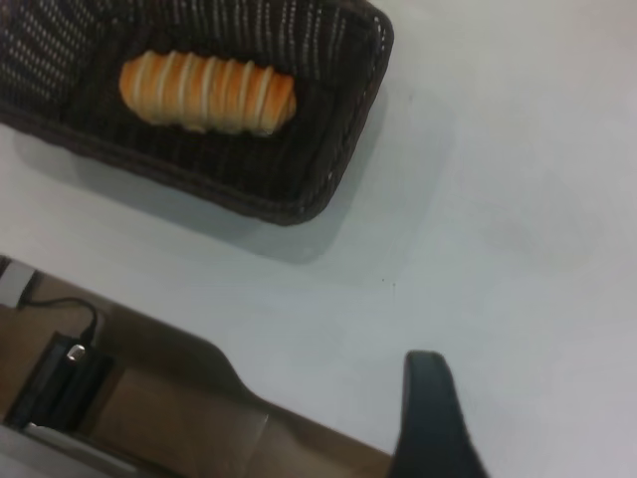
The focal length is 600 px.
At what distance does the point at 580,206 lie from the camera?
20.61 inches

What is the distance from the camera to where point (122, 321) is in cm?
142.7

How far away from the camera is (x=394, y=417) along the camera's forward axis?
47.0cm

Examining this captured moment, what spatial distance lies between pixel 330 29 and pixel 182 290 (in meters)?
0.25

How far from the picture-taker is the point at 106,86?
0.55m

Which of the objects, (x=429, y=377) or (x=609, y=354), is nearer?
(x=429, y=377)

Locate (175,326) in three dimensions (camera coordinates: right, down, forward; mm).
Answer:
(-112, 67, 495)

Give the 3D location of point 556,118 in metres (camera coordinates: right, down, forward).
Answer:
(0.220, -0.114, 0.551)

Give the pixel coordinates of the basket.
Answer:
[300, 179]

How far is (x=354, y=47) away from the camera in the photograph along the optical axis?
1.616 feet

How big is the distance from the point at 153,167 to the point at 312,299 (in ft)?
0.54

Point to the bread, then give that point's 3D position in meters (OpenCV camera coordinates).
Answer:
(207, 92), at (-0.086, -0.124, 0.494)

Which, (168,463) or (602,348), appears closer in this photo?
(602,348)

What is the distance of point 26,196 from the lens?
53.3 centimetres

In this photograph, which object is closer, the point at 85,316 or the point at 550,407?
the point at 550,407

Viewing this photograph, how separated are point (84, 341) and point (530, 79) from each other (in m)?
1.15

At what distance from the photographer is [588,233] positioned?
51.6cm

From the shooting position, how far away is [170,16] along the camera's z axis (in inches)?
21.69

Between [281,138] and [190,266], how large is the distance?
5.34 inches
